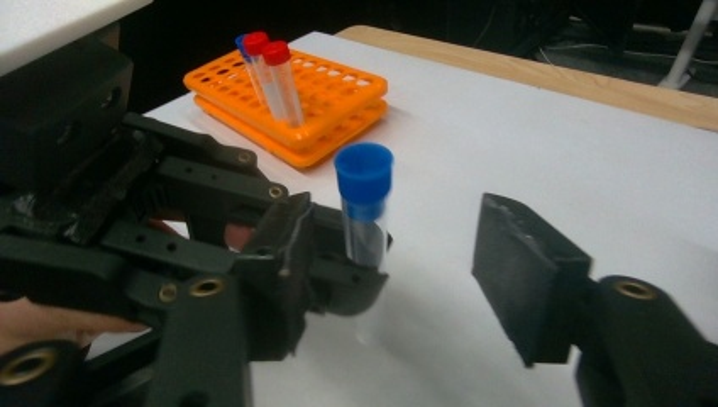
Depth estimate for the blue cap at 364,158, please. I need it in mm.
About 102 mm.

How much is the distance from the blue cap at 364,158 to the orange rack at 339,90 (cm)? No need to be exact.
About 28 cm.

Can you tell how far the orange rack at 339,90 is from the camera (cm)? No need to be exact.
About 37 cm.

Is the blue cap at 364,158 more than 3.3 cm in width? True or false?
False.

